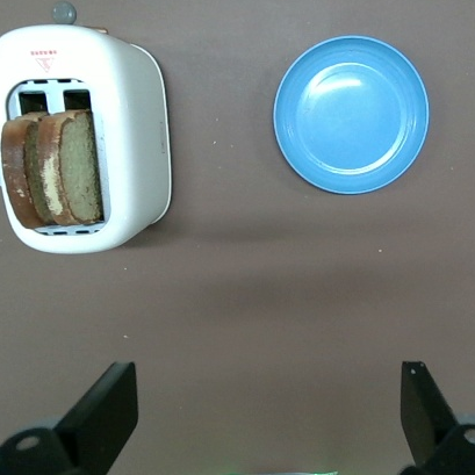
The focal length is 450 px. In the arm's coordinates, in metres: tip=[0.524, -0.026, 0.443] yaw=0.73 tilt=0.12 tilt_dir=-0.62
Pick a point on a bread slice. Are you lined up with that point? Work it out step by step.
Bread slice: pixel (66, 144)
Spot straight below the gripper: (282, 178)
Gap right in the image ≈ -0.185 m
Gap up in the image ≈ 0.066 m
Image right, in the arm's axes = (cos(yaw), sin(yaw)) = (cos(0.73), sin(0.73)) = (0.745, 0.667)
Image up, in the arm's axes = (-sin(yaw), cos(yaw)) = (-0.667, 0.745)
Move = gap right × image right + gap up × image up = -0.185 × (0.745, 0.667) + 0.066 × (-0.667, 0.745) = (-0.182, -0.074) m
Target = tip + move = (0.524, -0.026) + (-0.182, -0.074) = (0.342, -0.100) m
Length of the move = √((-0.182)² + (-0.074)²) = 0.196 m
Lined up (within 0.02 m)? 0.196 ≥ 0.02, so no
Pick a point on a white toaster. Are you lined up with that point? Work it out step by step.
White toaster: pixel (54, 67)
Spot straight below the gripper: (282, 178)
Gap right in the image ≈ -0.207 m
Gap up in the image ≈ 0.134 m
Image right, in the arm's axes = (cos(yaw), sin(yaw)) = (cos(0.73), sin(0.73)) = (0.745, 0.667)
Image up, in the arm's axes = (-sin(yaw), cos(yaw)) = (-0.667, 0.745)
Move = gap right × image right + gap up × image up = -0.207 × (0.745, 0.667) + 0.134 × (-0.667, 0.745) = (-0.244, -0.038) m
Target = tip + move = (0.524, -0.026) + (-0.244, -0.038) = (0.280, -0.064) m
Length of the move = √((-0.244)² + (-0.038)²) = 0.247 m
Lined up (within 0.02 m)? 0.247 ≥ 0.02, so no
